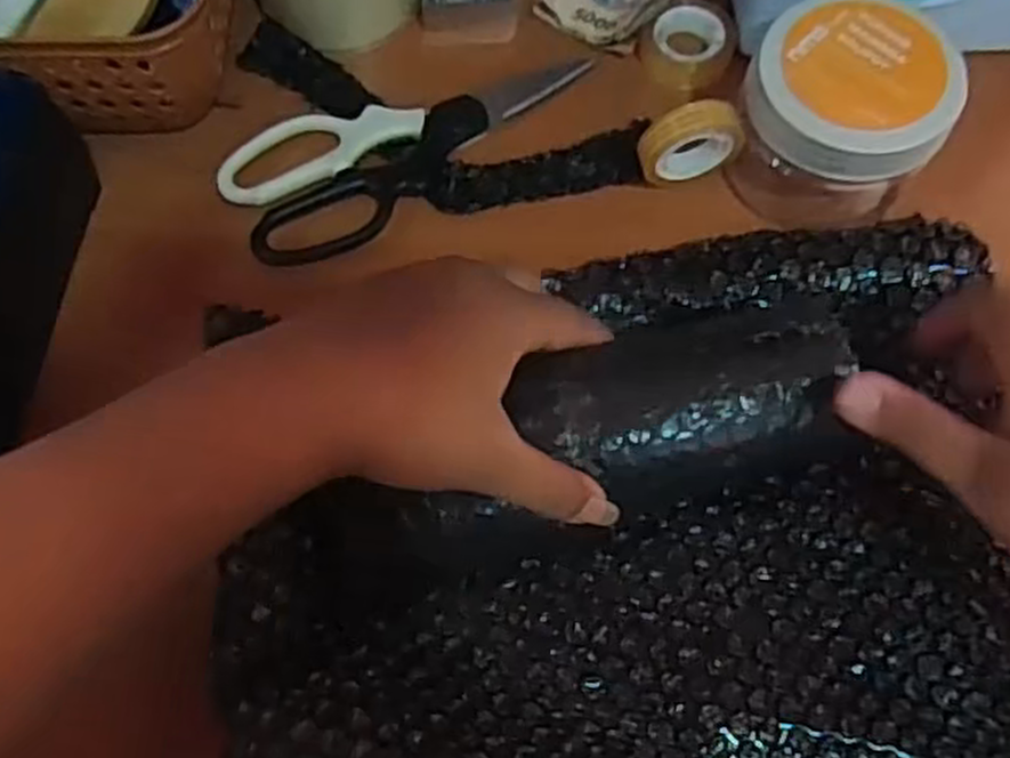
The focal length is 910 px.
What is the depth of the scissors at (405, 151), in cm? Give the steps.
Edges: (250, 251), (590, 61)
True span across the view ≈ 19.3 cm
Span in pixels = √((590 − 250)² + (251 − 61)²) = 389 px
Distance = focal length × true span ÷ span in pixels = 910 × 19.3 ÷ 389 = 45.1 cm
